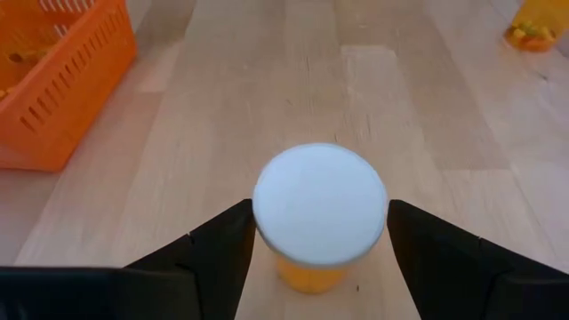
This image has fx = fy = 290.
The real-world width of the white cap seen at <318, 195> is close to 4.5 cm.
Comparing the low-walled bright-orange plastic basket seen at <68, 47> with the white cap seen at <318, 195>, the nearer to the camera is the white cap.
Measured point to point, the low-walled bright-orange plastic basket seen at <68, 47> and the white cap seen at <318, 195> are 17.0 cm apart.
